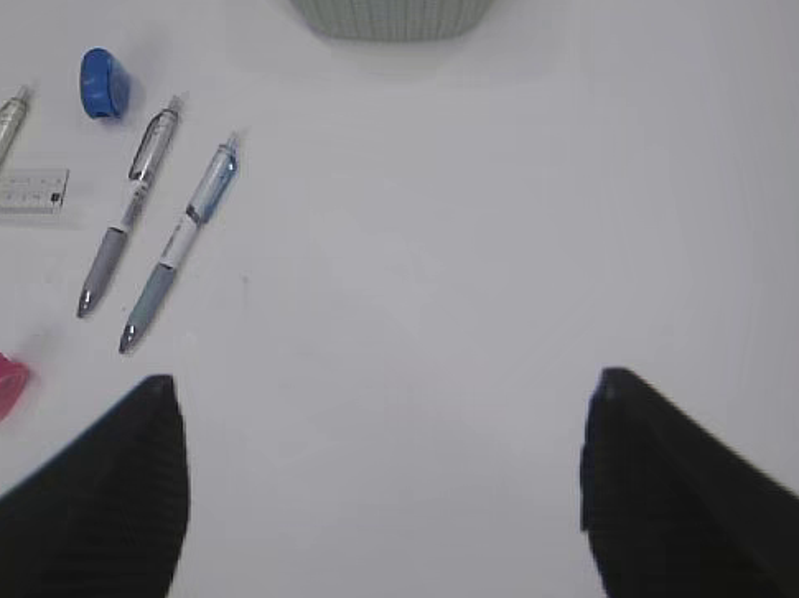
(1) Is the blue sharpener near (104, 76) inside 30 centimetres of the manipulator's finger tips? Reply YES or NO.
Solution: NO.
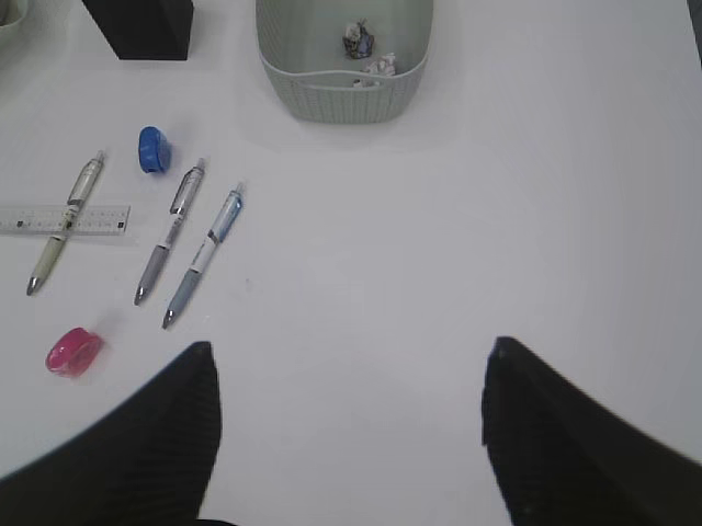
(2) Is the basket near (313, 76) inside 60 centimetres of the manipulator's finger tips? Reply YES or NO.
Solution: YES.
